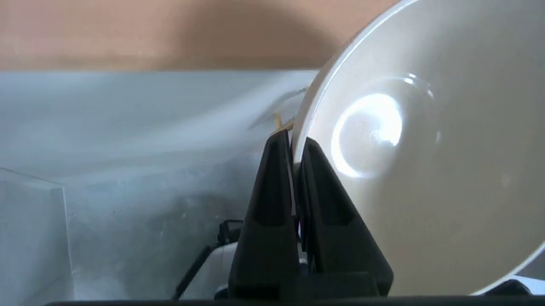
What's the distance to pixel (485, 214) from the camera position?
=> Pixel (485, 214) appears at a camera distance of 14.7 centimetres.
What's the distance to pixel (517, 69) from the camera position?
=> Pixel (517, 69) appears at a camera distance of 13.0 centimetres.
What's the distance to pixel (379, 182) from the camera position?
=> Pixel (379, 182) appears at a camera distance of 16.3 centimetres.
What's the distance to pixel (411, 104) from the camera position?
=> Pixel (411, 104) appears at a camera distance of 15.4 centimetres.
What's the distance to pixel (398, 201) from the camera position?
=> Pixel (398, 201) appears at a camera distance of 16.2 centimetres.
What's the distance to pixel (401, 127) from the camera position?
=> Pixel (401, 127) appears at a camera distance of 15.8 centimetres.
